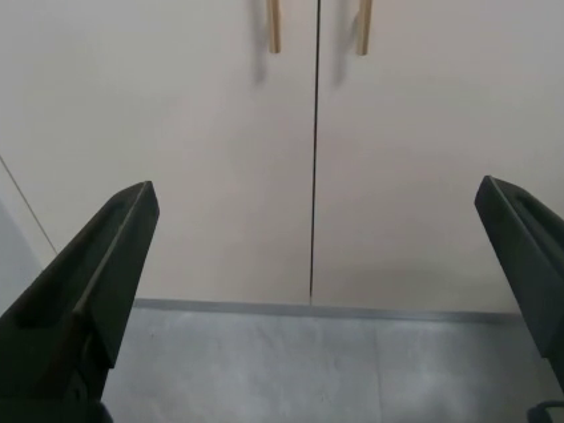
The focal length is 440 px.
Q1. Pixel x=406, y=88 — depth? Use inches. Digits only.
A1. 16.3

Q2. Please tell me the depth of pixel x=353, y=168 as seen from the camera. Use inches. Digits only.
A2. 19.0

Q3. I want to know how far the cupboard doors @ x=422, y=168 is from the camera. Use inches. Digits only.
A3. 18.8

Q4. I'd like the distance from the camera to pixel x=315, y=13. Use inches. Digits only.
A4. 14.8

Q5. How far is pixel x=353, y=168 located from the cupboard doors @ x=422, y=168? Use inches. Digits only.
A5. 3.0

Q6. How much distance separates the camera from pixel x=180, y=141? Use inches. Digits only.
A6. 18.8

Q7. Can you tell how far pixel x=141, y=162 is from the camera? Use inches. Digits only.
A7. 19.8

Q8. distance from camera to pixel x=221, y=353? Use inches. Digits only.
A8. 28.7

